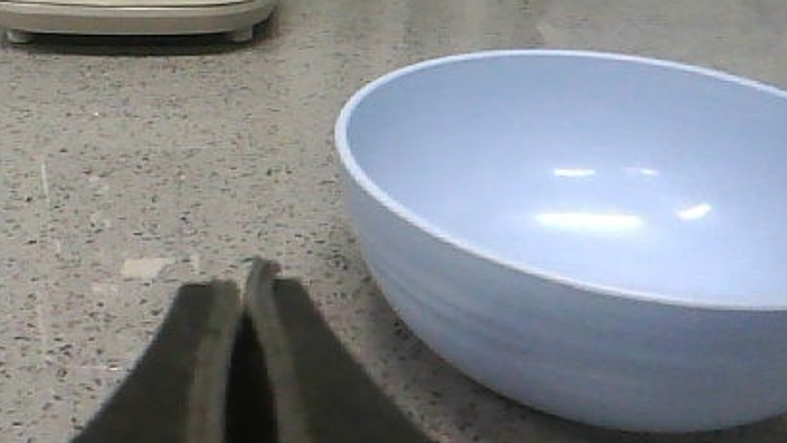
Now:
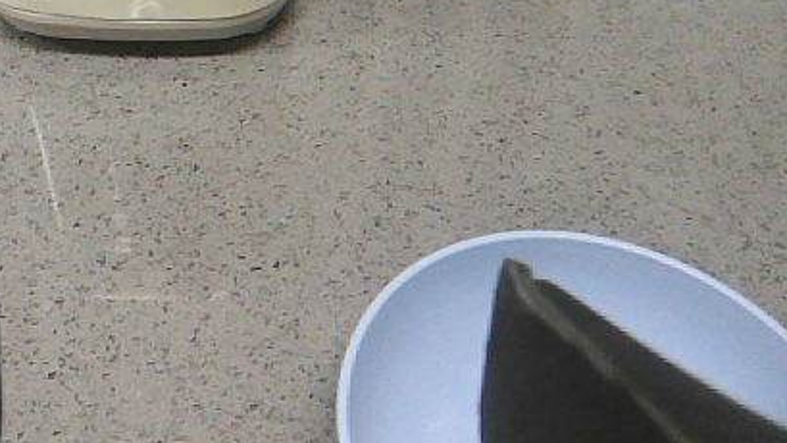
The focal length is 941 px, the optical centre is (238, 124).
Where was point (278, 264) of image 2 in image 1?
[270, 171]
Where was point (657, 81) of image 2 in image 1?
hidden
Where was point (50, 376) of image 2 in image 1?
[30, 242]
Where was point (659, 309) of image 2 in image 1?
[660, 117]
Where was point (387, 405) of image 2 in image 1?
[389, 191]
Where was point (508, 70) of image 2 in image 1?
hidden
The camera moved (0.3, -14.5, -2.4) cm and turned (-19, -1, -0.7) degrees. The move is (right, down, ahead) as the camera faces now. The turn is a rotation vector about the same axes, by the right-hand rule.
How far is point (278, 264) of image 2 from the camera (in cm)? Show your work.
In image 1: (270, 171)
Lens distortion: small
Corrected for the turn = (270, 171) rotated by (19, 1, 0.7) degrees = (290, -148)
Disparity in y = -148 − 264 = -412 px
Pixels from centre = -148 − 124 = -272 px
Depth = (focal length × move down − pixels from centre × move ahead) ÷ disparity = (941 × (-14.5) − (-272) × (-2.4)) ÷ (-412) = (-13644.5 − 652.8) ÷ (-412) = -14297.3 ÷ (-412) = 34.7 cm
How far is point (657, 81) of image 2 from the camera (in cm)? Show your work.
In image 1: hidden, so can't triangulate
Depth by eye ≈ 42.5 cm
